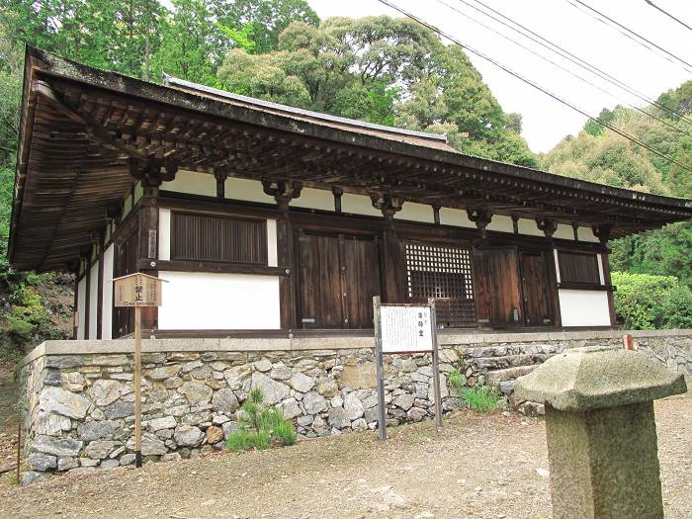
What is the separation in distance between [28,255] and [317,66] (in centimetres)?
2069

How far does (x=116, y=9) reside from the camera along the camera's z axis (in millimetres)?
27016

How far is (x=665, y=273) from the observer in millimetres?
23438

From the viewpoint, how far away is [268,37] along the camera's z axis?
1401 inches

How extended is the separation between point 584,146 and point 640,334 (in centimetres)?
3330

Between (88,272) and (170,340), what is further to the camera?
(88,272)

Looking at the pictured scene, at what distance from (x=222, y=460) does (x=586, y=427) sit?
15.1 feet

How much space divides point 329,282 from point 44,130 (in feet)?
15.0

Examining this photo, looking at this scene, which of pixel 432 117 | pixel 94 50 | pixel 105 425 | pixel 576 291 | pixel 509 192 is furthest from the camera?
pixel 432 117

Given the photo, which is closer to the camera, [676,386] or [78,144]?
[676,386]

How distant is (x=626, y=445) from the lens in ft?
8.71

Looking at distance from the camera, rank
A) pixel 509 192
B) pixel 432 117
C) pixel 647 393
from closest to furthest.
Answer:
pixel 647 393 → pixel 509 192 → pixel 432 117

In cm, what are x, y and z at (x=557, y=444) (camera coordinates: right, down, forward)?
(104, 91, 275)

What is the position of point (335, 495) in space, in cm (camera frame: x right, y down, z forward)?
(-9, 200, 471)

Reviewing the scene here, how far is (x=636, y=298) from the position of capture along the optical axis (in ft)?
58.1

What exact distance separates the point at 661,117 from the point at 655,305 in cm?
3935

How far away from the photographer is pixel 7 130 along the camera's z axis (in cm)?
2312

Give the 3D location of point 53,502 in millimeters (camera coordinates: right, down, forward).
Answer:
(-2662, 2216, 5070)

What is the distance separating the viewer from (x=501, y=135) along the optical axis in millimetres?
32656

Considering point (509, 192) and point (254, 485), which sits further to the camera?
point (509, 192)

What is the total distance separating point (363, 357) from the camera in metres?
7.98

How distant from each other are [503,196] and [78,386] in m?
7.59

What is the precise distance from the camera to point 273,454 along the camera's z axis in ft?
20.7
